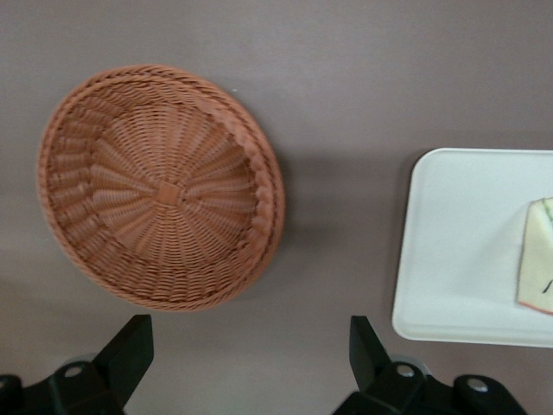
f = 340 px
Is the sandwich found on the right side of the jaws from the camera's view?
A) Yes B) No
A)

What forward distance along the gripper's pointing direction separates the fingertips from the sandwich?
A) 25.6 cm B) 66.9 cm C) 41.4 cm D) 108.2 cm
A)

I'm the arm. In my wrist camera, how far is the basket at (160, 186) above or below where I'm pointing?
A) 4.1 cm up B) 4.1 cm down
A)

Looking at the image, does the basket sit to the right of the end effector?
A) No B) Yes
A)

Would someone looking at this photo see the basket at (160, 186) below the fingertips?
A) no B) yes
A)

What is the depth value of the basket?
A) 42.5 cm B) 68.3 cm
A)

